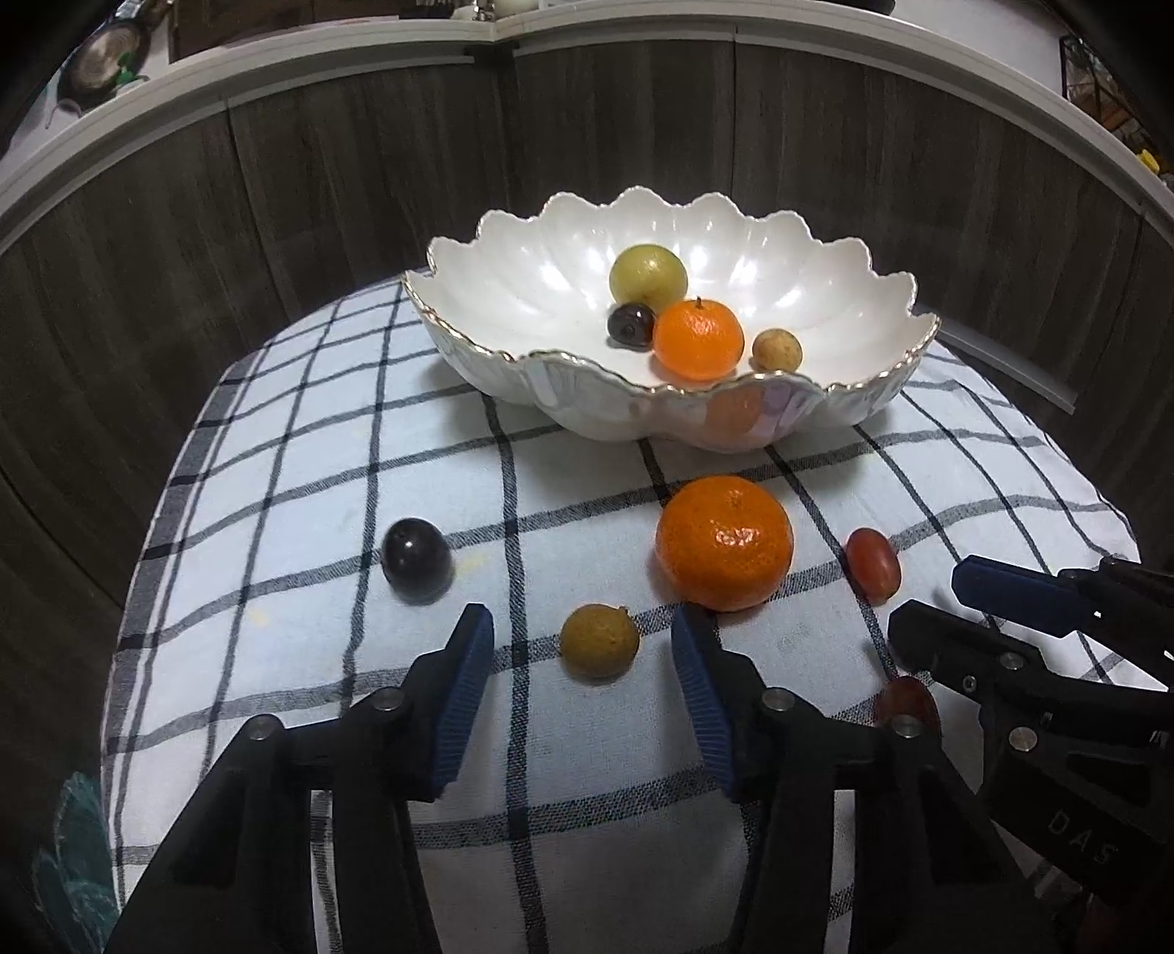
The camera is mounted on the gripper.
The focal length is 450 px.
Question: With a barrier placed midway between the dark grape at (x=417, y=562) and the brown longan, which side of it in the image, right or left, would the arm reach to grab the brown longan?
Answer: Right.

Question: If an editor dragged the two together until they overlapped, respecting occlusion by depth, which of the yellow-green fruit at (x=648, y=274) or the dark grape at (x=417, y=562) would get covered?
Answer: The yellow-green fruit.

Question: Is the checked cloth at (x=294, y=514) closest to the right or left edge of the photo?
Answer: Left.

